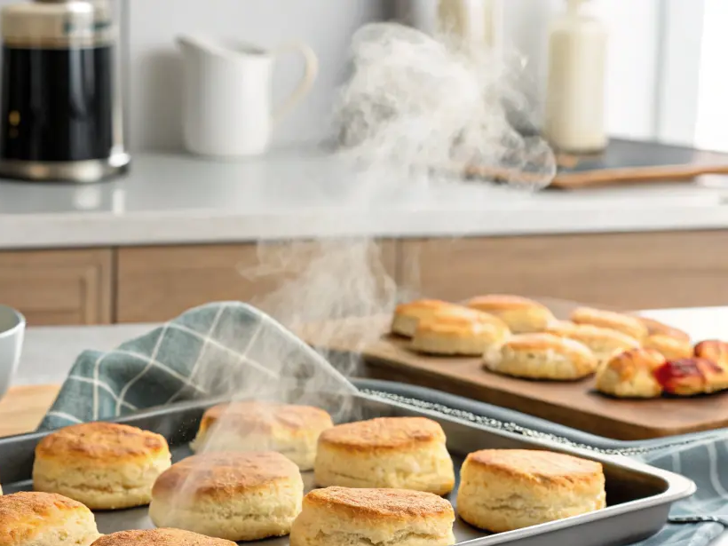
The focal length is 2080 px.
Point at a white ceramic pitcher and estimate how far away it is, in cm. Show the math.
Position in the image: (233, 95)
Endpoints: (184, 137), (300, 42)
Span in pixels = √((300 - 184)² + (137 - 42)²) = 150 px
Actual span ≈ 17.1 cm
Distance from the camera = focal length · actual span / span in pixels = 2080 · 17.1 / 150 = 237.1 cm
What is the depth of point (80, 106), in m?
2.144
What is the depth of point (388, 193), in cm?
211.6
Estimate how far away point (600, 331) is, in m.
1.398
